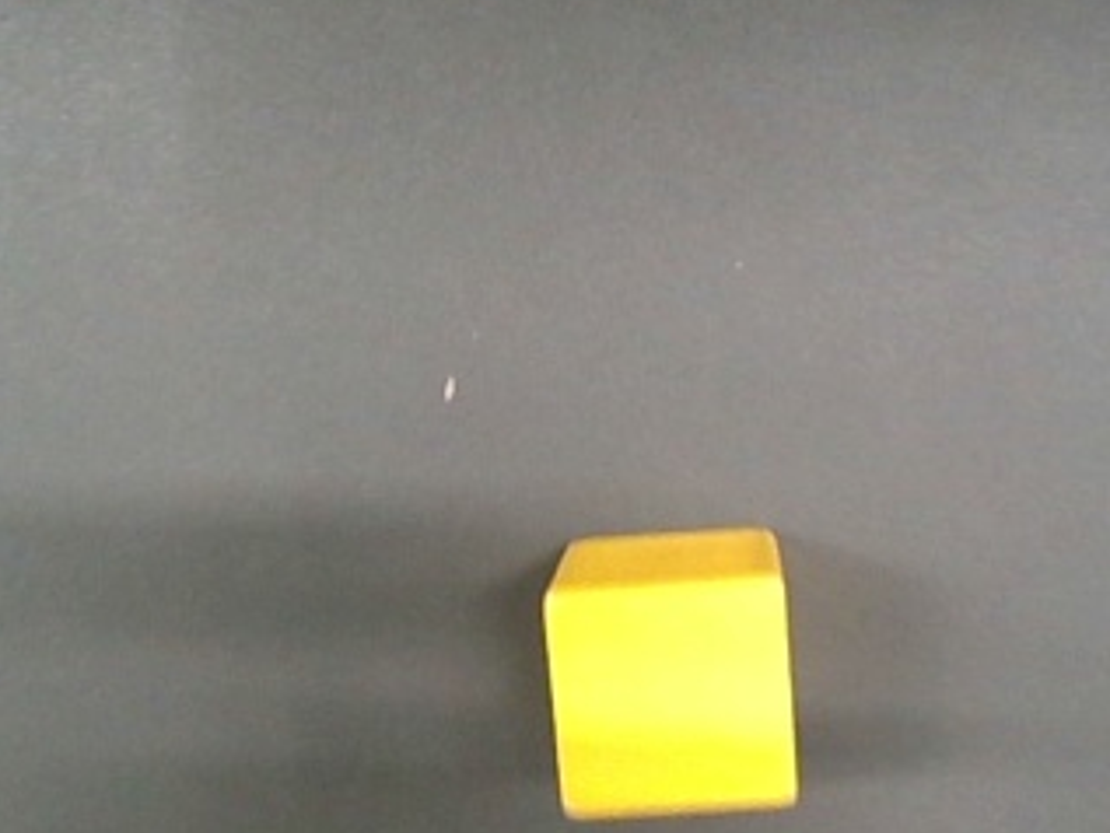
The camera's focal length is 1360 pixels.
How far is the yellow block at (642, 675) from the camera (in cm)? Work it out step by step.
Physical size ≈ 4.7 cm
Endpoints: (552, 682), (789, 665)
Size in the image = √((789 - 552)² + (682 - 665)²) = 238 px
Depth = focal length × physical size / size in the image = 1360 × 4.7 / 238 = 26.9 cm
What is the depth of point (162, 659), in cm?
33.2
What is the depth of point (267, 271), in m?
0.318
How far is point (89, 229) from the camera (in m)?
0.317
